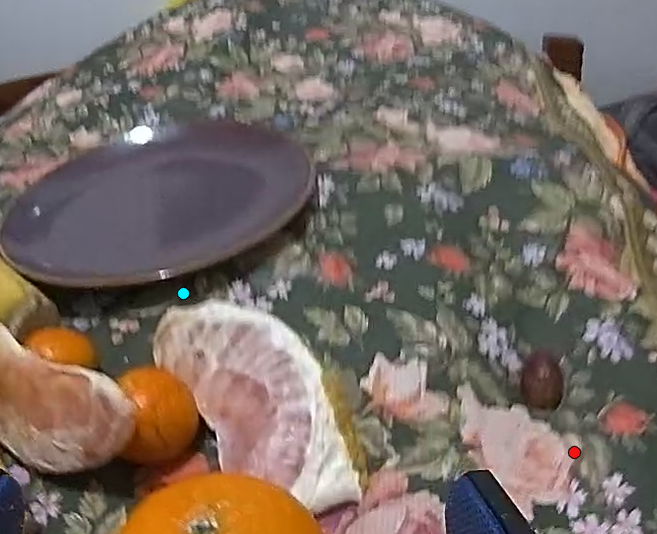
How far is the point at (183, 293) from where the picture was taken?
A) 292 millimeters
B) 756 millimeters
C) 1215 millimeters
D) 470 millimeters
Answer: A) 292 millimeters
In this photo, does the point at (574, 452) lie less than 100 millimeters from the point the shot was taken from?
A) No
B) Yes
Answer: A) No
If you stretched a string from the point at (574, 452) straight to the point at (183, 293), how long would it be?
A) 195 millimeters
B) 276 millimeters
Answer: A) 195 millimeters
